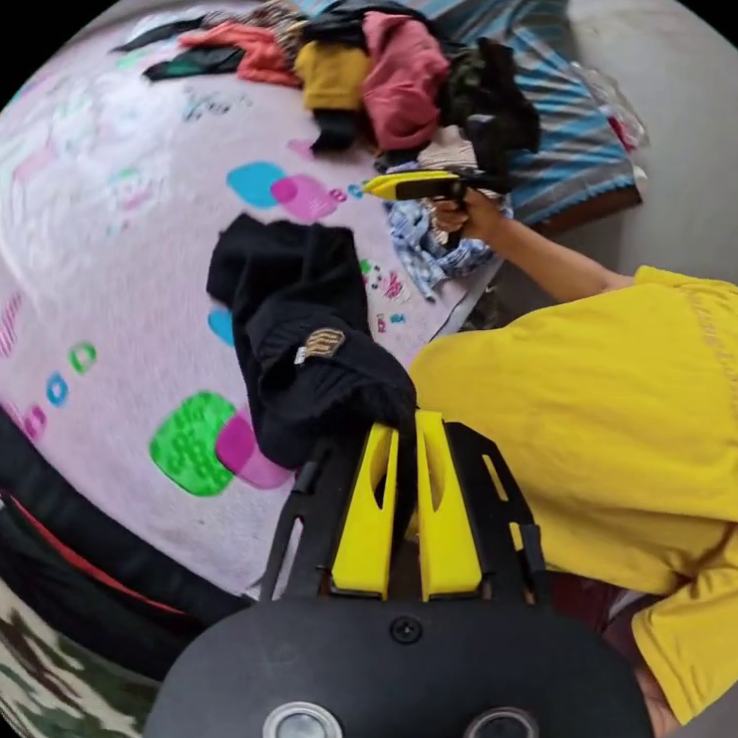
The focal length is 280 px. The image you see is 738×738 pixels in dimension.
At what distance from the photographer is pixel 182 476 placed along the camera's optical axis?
0.305m

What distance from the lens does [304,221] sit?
506 mm

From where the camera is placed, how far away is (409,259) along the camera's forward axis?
628mm

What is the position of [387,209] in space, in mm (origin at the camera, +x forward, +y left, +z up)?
(643, -37, 394)

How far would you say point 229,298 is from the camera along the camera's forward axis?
0.393 m

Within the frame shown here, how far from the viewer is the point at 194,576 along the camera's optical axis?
27.3 cm

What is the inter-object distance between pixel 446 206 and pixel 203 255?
369 millimetres

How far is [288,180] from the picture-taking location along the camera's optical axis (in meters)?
0.505

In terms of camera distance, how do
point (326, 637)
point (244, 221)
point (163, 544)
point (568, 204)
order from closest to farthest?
point (326, 637)
point (163, 544)
point (244, 221)
point (568, 204)

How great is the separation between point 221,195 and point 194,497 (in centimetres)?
48.8

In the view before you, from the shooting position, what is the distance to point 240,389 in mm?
385

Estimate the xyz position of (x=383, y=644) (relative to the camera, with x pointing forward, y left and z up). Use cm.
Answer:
(3.6, -0.1, -5.1)

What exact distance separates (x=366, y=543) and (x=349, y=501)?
0.015 meters

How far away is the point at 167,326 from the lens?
0.344 m

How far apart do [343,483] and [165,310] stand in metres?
0.407

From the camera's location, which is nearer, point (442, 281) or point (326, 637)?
point (326, 637)

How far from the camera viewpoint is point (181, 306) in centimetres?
36.0

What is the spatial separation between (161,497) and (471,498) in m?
0.385

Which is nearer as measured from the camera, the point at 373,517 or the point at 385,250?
the point at 373,517

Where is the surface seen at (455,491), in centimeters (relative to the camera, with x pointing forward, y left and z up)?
(7.8, -2.6, -3.7)

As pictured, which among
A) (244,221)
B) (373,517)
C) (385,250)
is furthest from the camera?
(385,250)

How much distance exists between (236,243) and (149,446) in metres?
0.317

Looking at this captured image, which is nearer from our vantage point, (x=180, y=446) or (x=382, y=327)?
(x=180, y=446)
